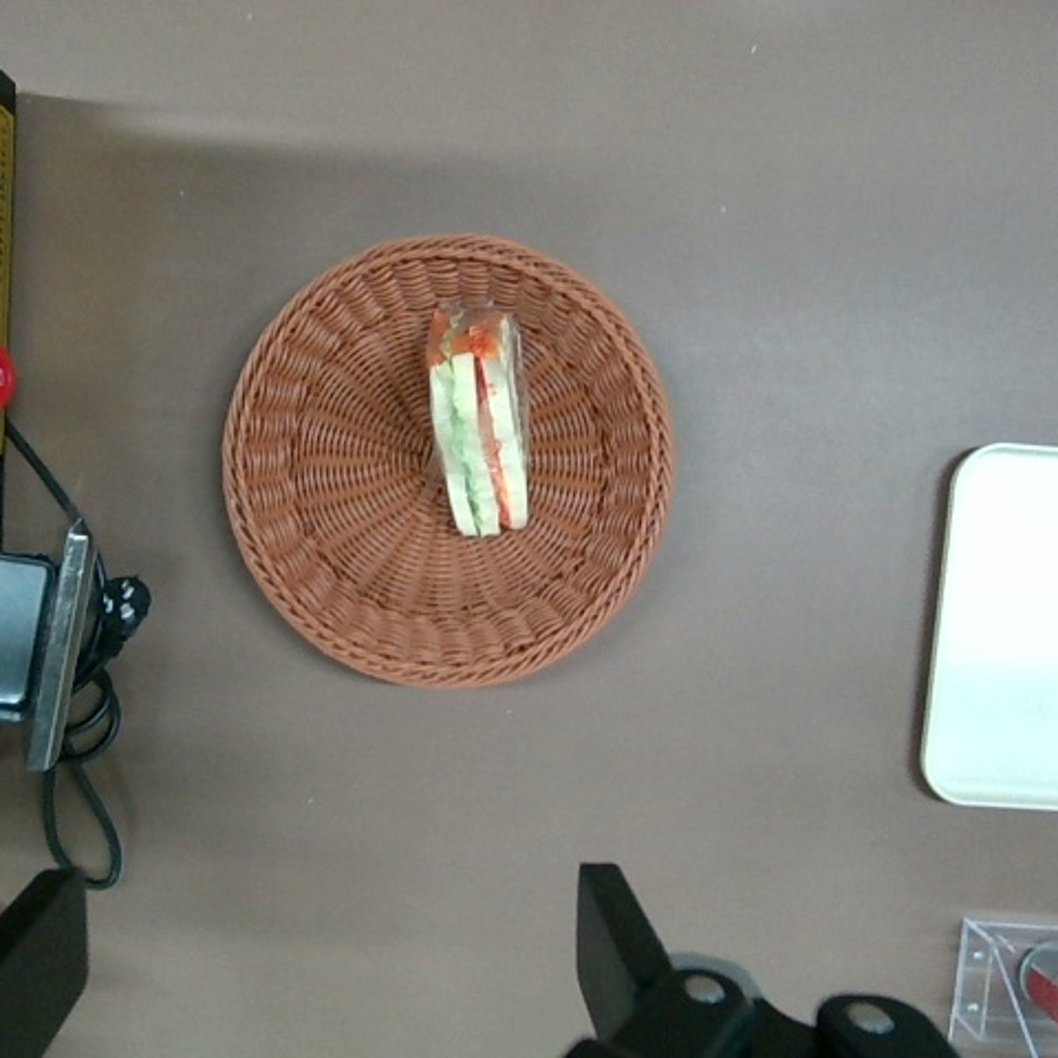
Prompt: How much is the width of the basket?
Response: approximately 29 centimetres

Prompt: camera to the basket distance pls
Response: approximately 59 centimetres

